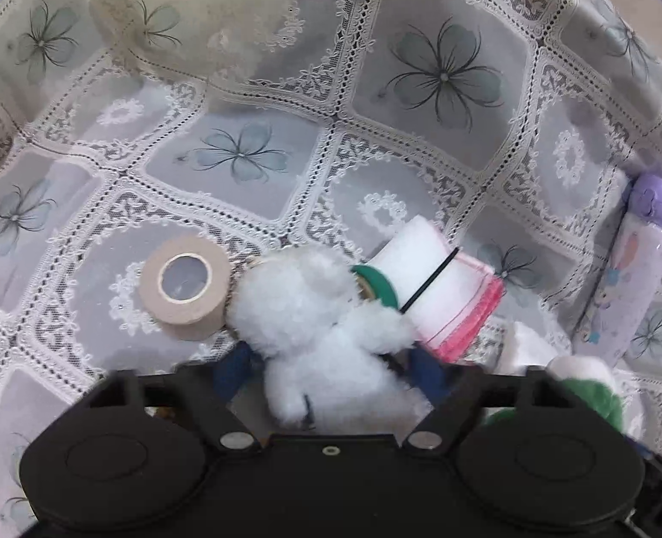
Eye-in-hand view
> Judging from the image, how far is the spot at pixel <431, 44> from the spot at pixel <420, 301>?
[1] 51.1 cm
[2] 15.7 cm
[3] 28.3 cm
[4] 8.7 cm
[2] 15.7 cm
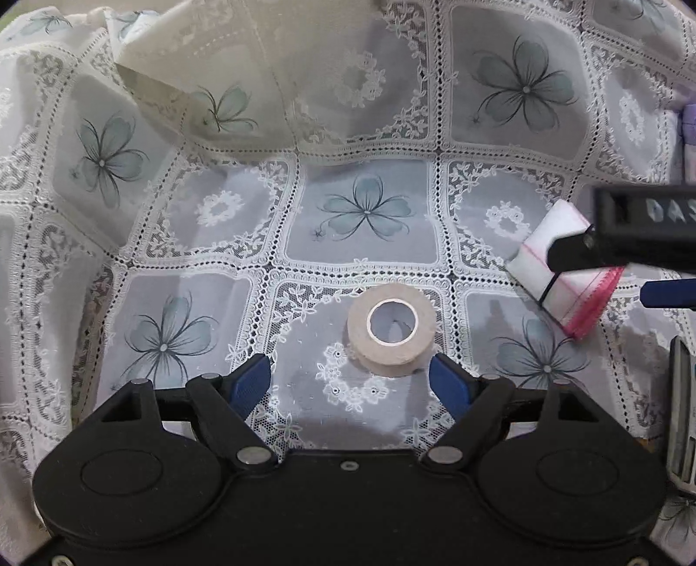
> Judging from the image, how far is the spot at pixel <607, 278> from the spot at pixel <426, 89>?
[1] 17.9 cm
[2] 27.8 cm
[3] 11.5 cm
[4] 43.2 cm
[1] 17.9 cm
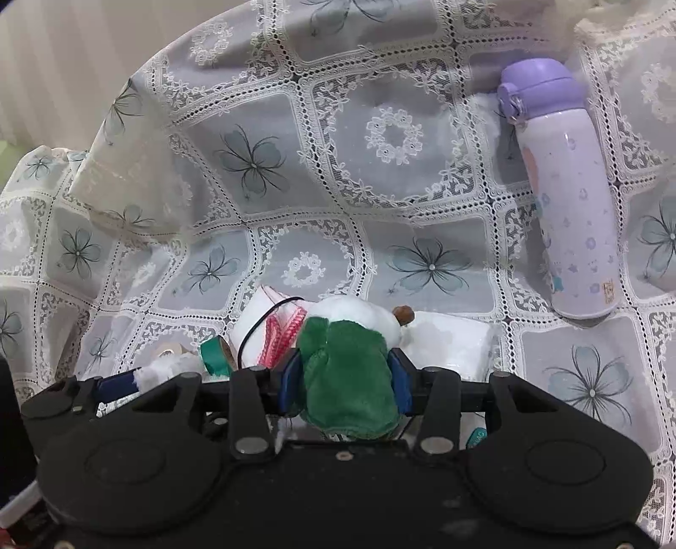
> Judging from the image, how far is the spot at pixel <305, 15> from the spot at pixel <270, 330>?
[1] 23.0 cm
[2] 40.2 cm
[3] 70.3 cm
[1] 23.0 cm
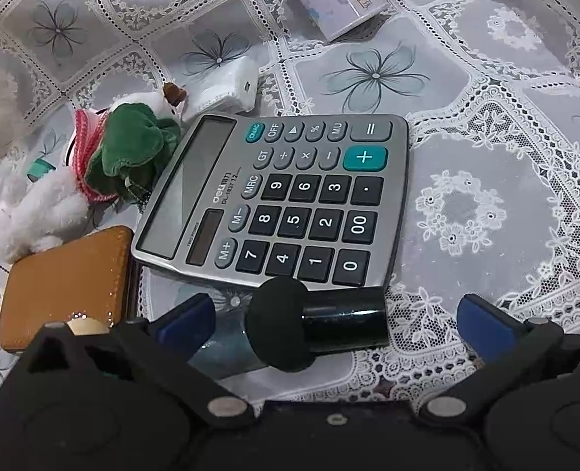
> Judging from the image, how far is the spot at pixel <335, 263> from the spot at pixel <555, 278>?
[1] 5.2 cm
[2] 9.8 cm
[2] 9.8 cm
